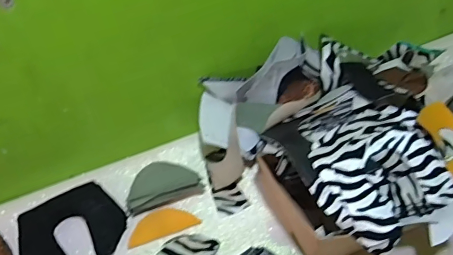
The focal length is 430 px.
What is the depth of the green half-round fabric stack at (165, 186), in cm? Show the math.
Endpoints: (126, 204), (201, 178)
True size ~ 12.9 cm
Size in the image = sqrt((201 - 126)**2 + (204 - 178)**2) = 79 px
Depth = focal length * true size / size in the image = 430 * 12.9 / 79 = 70.2 cm
